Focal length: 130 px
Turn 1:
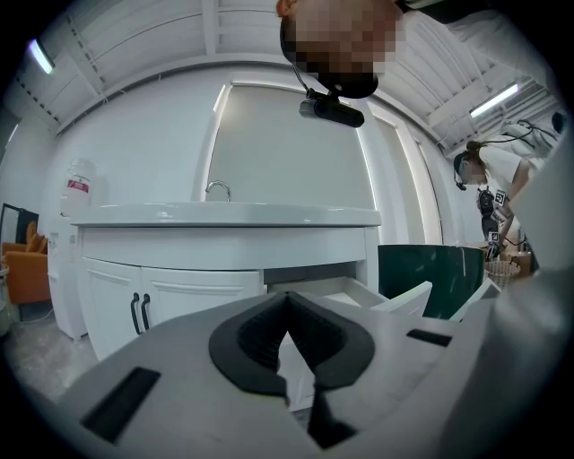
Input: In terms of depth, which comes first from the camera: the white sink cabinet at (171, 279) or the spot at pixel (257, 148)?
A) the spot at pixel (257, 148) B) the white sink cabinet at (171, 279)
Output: B
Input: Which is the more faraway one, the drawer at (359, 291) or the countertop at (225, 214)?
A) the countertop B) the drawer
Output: B
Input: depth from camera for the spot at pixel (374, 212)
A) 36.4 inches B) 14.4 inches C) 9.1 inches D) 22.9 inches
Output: B
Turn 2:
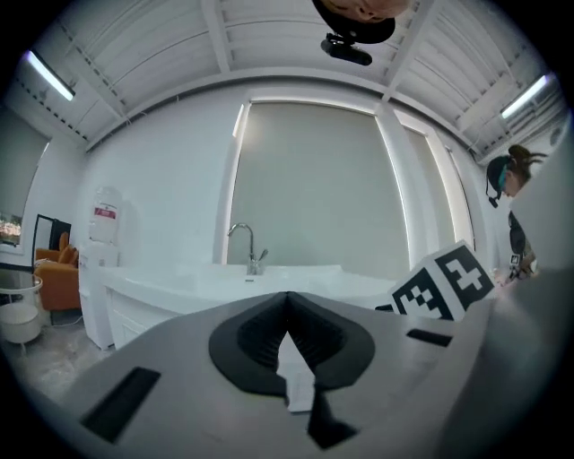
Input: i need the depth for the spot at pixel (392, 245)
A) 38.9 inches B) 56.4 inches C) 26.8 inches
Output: A
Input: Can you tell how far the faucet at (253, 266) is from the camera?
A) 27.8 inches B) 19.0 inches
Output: A
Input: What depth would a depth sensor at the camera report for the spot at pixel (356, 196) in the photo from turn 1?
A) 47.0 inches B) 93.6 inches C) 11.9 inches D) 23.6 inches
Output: A
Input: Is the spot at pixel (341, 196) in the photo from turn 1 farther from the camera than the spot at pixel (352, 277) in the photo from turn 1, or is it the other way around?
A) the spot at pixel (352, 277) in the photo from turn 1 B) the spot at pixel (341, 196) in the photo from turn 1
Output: B
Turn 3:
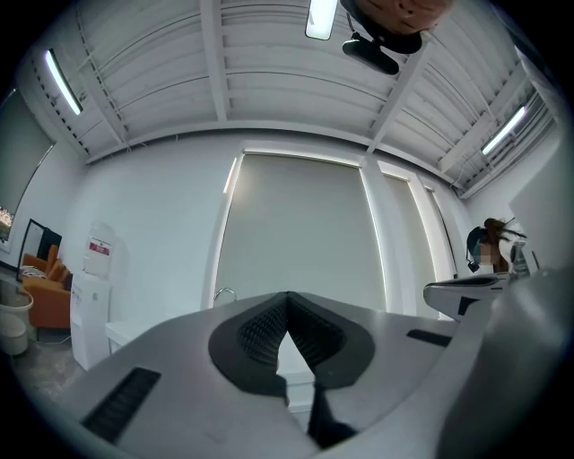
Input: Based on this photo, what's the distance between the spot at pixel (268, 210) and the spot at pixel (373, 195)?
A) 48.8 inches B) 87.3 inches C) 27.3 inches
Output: A
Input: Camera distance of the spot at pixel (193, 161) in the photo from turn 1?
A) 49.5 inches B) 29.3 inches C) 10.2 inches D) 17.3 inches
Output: B
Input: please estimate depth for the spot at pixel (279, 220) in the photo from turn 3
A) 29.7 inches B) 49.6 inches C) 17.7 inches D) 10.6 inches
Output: B
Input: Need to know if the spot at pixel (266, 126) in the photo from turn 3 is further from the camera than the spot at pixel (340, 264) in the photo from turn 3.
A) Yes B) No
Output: A
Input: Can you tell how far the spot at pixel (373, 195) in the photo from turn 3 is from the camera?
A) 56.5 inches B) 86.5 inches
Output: A
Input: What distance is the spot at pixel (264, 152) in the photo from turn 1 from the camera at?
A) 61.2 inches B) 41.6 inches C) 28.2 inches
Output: B
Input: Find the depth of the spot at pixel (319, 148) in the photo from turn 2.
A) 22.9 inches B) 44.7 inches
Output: B
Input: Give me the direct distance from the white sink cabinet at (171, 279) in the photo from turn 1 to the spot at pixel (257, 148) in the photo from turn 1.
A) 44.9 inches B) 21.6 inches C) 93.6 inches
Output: A
